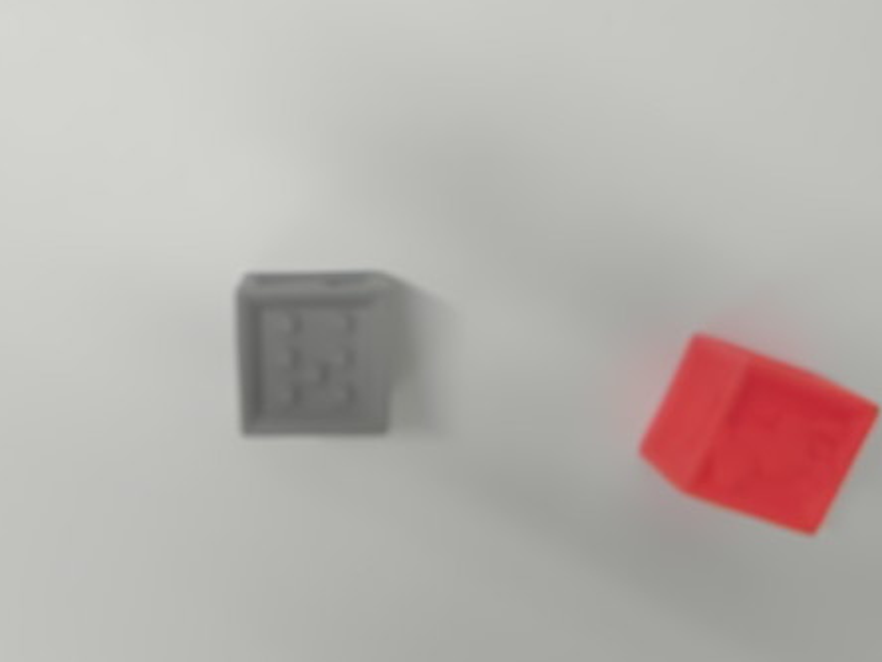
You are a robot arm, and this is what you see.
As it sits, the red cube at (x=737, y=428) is 5.2cm tall.
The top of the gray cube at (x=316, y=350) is 5.3cm above the table.
